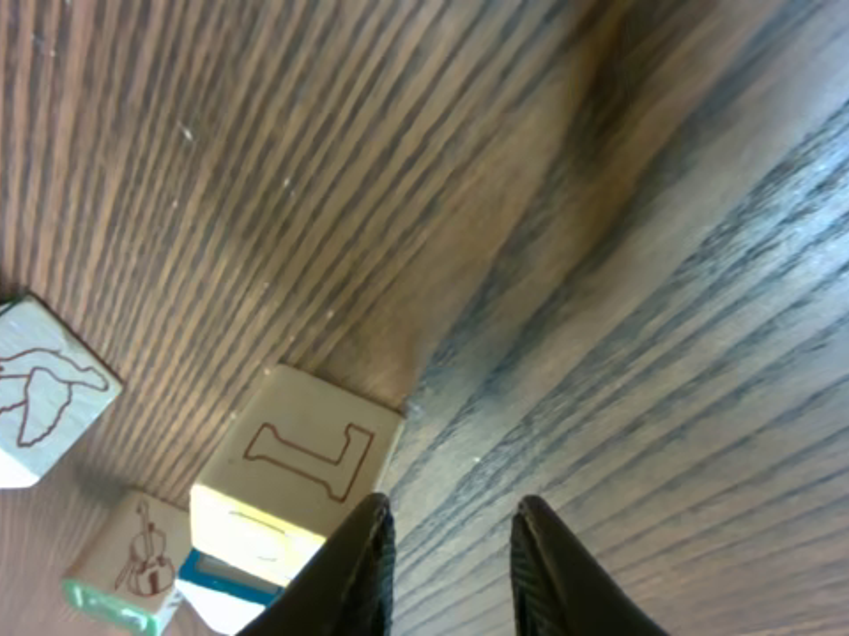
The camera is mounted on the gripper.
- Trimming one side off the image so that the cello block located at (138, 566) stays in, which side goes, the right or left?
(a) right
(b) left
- a
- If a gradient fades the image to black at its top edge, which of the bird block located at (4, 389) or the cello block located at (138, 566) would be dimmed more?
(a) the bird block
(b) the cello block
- a
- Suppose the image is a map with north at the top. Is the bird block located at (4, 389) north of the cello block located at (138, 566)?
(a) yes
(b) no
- a
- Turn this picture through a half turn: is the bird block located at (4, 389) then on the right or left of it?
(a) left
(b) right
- b
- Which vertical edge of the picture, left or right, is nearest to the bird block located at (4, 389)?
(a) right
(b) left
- b
